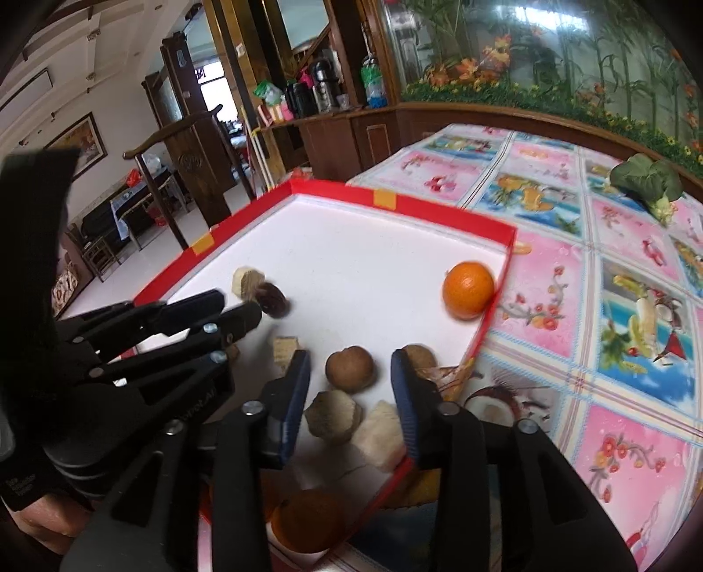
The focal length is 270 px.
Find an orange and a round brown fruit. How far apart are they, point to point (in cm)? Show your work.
Orange: at (467, 288), depth ~ 14.2 cm
Round brown fruit: at (350, 370), depth ~ 13.0 cm
Gap across the image ~ 7.7 cm
Depth gap = 14.2 - 13.0 = 1.2 cm
Distance = sqrt(gap across the image**2 + depth gap**2) = sqrt(7.7**2 + 1.2**2) = 7.8 cm
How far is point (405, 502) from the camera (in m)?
0.10
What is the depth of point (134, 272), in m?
2.23
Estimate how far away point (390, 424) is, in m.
0.10
